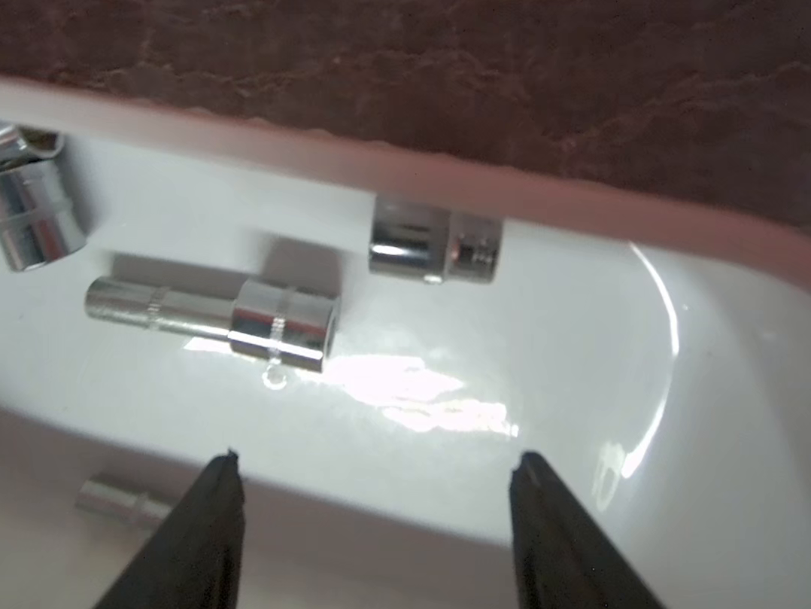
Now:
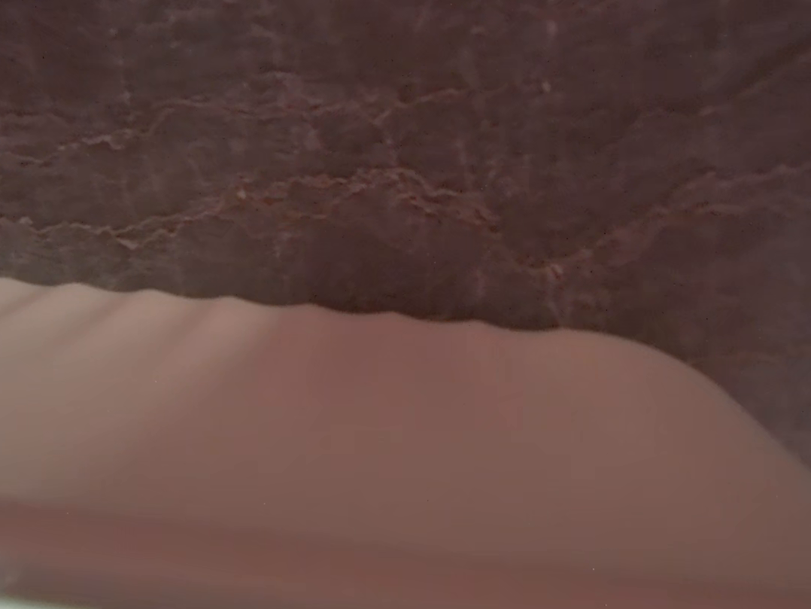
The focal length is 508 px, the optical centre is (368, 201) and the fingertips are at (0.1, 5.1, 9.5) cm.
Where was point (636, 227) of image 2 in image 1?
[635, 114]
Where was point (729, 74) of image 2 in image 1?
out of view
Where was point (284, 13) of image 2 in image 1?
out of view
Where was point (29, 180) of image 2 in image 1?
[176, 34]
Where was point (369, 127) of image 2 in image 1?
[440, 16]
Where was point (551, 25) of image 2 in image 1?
out of view
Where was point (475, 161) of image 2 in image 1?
[518, 50]
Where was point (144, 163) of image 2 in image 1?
[266, 29]
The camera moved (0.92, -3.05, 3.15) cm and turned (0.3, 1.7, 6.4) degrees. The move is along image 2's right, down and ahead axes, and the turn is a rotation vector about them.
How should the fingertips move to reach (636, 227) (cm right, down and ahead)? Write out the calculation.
In image 1: (635, 114)
Lens distortion: small
With the camera's turn undone = (635, 114) rotated by (-0.3, -1.7, -6.4) degrees = (605, 90)
Disparity in y = 90 - 227 = -137 px
Pixels from centre = 90 - 201 = -111 px
Depth = (focal length * move down - pixels from centre * move ahead) / disparity = (508 * (-3.05) - (-111) * 3.15) / (-137) = (-1549.4 - (-349.65)) / (-137) = -1199.75 / (-137) = 8.8 cm
Right of the camera = (x - centre x) * depth / focal length = (636 - 368) * 8.8 / 508 = 4.6 cm
Down from the camera = (y - centre y) * depth / focal length = (227 - 201) * 8.8 / 508 = 0.5 cm
Offset = (right, down, depth) - fingertips = (4.6, 0.5, 8.8) - (0.1, 5.1, 9.5) = (4.5, -4.6, -0.7) cm
Between the fingers? no
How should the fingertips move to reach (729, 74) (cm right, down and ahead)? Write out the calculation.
In image 1: out of view, so can't triangulate
Estimated depth ≈ 8.6 cm
Right of the camera ≈ 6.1 cm
Down from the camera ≈ -2.0 cm
Offset = (right, down, depth) - fingertips = (6.1, -2.0, 8.6) - (0.1, 5.1, 9.5) = (6.0, -7.1, -0.9) cm
Between the fingers? no
